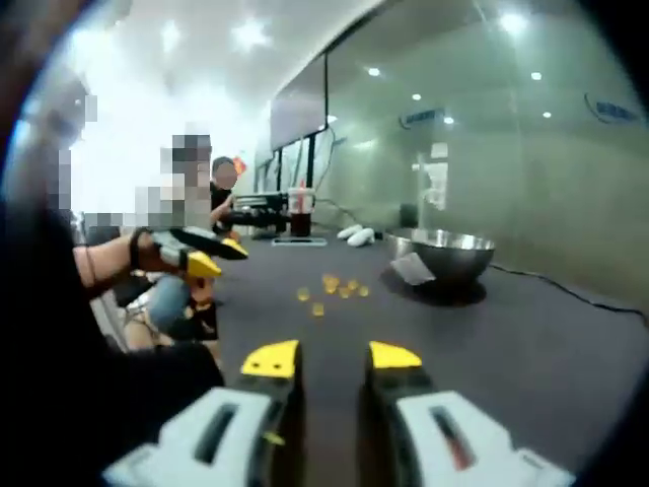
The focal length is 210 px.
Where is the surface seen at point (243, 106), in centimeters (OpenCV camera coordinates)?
(-125.5, -195.8, 232.4)

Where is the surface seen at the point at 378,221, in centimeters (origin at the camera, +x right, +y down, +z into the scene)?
(22.3, -11.9, 103.4)

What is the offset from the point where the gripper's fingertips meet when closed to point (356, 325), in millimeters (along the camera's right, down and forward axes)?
(15, 35, 102)

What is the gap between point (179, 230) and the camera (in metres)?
0.27

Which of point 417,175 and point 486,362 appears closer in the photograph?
point 486,362

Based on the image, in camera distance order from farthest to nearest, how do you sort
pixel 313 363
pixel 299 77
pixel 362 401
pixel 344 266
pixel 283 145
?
pixel 283 145
pixel 299 77
pixel 344 266
pixel 313 363
pixel 362 401

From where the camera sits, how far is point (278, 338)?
19.8 cm

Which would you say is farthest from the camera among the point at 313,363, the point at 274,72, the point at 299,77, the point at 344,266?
the point at 274,72

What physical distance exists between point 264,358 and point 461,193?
75.9 cm

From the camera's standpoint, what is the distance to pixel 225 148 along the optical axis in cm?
259.3

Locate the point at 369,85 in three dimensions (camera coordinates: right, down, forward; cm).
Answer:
(20.1, -89.2, 93.2)

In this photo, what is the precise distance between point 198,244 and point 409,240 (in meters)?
0.32

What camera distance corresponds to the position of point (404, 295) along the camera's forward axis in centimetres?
31.0

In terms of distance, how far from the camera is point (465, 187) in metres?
0.61

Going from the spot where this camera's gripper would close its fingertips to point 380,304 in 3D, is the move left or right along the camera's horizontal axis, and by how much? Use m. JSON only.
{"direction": "right", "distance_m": 0.054}

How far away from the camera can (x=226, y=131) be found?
2.46m

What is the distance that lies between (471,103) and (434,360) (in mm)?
797

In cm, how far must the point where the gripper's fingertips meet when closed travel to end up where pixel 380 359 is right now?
4.0

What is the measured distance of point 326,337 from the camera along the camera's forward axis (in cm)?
20.5

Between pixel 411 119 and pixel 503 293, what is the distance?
2.576 ft

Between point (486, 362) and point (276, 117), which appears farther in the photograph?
point (276, 117)

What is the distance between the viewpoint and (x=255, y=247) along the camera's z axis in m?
0.59

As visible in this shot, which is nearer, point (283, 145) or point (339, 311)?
point (339, 311)

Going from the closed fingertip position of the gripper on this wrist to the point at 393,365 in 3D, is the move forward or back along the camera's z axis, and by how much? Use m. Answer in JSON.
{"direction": "back", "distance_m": 0.045}

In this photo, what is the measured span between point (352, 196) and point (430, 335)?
3.504ft

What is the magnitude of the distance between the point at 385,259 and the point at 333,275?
182 millimetres

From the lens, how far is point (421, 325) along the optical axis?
0.744 ft
